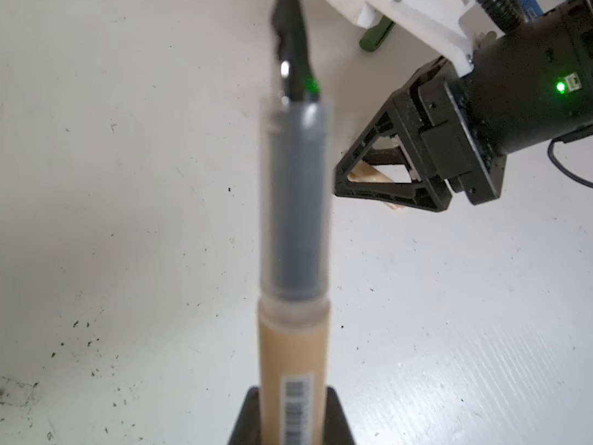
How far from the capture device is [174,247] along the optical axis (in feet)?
0.798

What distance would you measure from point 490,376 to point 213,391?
0.199 metres

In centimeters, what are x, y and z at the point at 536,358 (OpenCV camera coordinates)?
(18.4, 9.7, 28.8)

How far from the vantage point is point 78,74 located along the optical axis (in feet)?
0.836

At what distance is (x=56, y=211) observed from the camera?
0.231m

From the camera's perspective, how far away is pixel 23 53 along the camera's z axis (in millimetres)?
249

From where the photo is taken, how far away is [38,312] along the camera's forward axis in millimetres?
217

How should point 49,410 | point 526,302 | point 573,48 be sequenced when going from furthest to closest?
point 526,302 → point 49,410 → point 573,48

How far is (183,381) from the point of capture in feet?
0.745

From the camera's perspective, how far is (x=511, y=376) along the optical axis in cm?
27.9

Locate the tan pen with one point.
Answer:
[294, 270]

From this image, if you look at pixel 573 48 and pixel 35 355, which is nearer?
pixel 573 48

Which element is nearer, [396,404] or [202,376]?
[202,376]

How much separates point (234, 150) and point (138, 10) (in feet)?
0.436

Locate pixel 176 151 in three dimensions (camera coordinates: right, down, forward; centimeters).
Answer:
(-8.7, -4.8, 25.8)

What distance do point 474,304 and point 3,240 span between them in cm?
32.6

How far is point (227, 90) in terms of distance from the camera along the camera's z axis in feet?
0.917

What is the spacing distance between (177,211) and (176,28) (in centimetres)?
14.2
